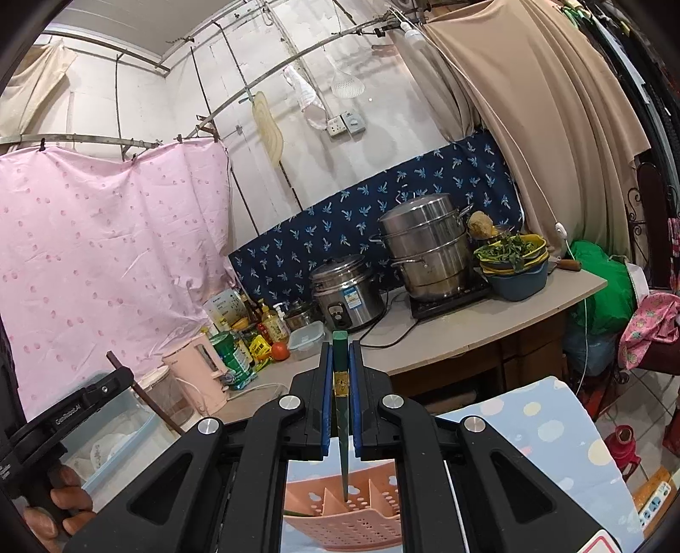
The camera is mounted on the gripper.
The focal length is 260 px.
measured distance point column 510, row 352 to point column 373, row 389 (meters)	0.852
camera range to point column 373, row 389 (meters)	0.087
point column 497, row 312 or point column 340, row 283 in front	point column 497, row 312
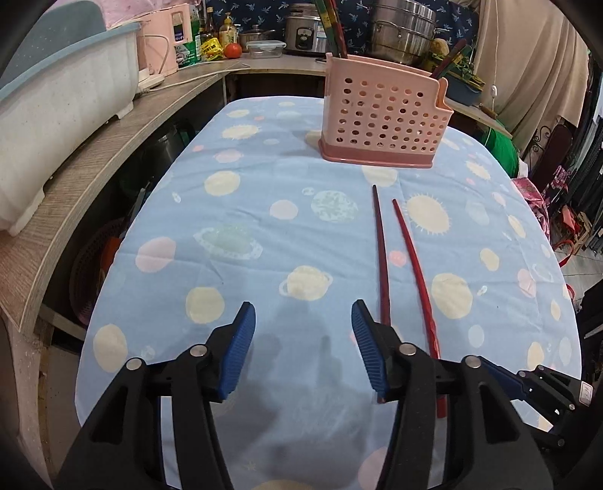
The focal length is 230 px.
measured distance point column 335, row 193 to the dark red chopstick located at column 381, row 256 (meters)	0.095
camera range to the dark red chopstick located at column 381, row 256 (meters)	0.214
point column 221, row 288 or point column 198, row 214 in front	point column 221, row 288
